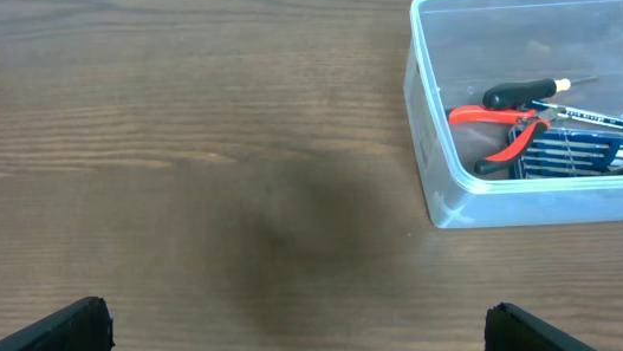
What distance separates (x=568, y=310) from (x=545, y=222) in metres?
0.07

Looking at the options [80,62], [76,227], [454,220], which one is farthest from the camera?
[80,62]

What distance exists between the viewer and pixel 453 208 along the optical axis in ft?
0.92

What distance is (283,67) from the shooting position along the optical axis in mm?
418

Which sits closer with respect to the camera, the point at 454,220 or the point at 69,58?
the point at 454,220

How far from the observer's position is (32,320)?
0.29 meters

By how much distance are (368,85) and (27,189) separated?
13.64 inches

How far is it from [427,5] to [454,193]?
164mm

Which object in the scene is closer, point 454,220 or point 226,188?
point 454,220

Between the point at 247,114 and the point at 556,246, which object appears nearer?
the point at 556,246

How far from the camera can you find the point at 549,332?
0.250ft

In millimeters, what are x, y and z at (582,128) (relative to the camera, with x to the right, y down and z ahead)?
(255, -44, 368)

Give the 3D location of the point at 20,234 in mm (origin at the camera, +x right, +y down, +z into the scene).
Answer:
(-257, 52, 326)

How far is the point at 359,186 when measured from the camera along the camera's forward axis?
34.6 centimetres

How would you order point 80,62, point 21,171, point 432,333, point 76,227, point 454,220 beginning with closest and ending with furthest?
point 432,333
point 454,220
point 76,227
point 21,171
point 80,62

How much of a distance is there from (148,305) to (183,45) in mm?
291

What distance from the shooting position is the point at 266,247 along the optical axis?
0.32 m

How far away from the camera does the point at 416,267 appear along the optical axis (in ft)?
1.01

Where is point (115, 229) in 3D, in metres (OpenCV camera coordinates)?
(-0.171, 0.047, 0.327)

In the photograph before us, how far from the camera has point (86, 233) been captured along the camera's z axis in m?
0.33

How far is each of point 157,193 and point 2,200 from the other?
0.481 ft

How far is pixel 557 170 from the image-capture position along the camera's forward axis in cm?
33.6

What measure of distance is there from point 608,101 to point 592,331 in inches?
9.12
